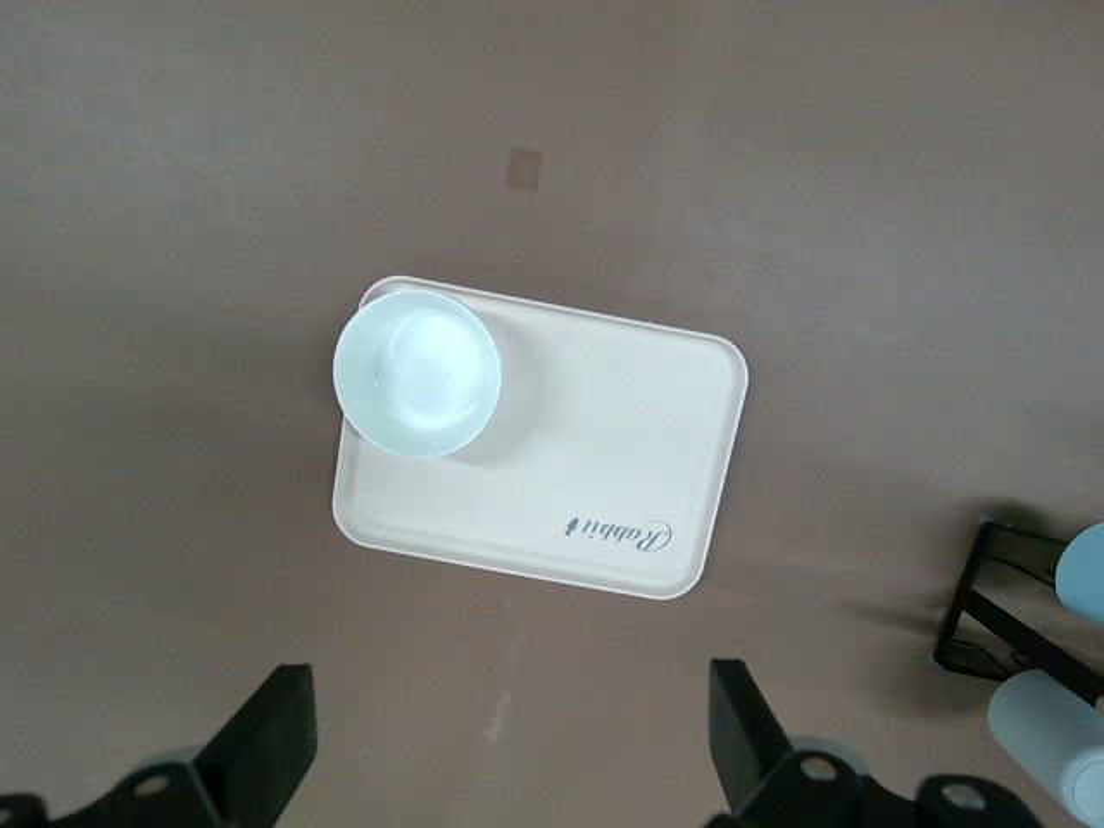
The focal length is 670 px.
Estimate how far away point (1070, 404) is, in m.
0.53
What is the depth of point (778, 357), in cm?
52.5
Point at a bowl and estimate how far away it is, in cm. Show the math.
Position in the image: (416, 357)
Opposite edges: (333, 374), (499, 374)
Size in the image = 499 - 333 = 166 px
True size ~ 11.7 cm
Depth = focal length * true size / size in the image = 670 * 11.7 / 166 = 47.2 cm
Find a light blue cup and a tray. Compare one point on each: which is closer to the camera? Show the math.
Light blue cup: pixel (1078, 578), depth ~ 48.1 cm
Tray: pixel (589, 483), depth ~ 54.4 cm
Comparison: 48.1 < 54.4
Closer to the camera: light blue cup
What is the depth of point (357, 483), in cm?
54.5
